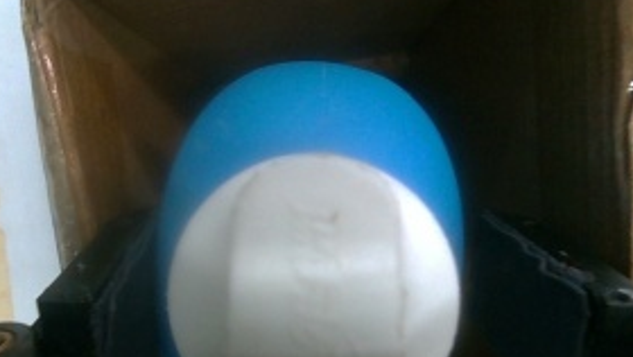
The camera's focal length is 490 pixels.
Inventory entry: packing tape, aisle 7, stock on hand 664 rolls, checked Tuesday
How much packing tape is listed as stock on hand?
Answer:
664 rolls
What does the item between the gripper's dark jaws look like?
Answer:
a rounded blue and white object
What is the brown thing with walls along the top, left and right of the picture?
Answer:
a cardboard box
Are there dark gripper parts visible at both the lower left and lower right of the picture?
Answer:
yes
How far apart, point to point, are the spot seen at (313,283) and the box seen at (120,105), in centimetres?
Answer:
7.0
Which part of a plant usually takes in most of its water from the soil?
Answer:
the roots
